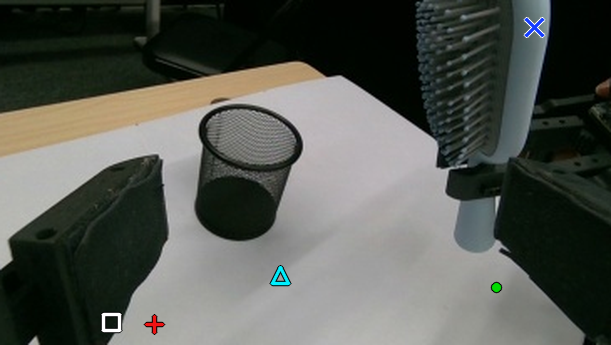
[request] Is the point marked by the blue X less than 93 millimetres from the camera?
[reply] no
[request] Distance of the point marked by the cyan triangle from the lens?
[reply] It's 335 millimetres away.
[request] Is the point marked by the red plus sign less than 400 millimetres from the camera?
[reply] yes
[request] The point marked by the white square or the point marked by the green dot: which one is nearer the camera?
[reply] The point marked by the white square is closer to the camera.
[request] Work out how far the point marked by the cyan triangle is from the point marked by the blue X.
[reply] Looks like 269 millimetres.
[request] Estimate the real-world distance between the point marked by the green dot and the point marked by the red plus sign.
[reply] The distance is about 348 millimetres.
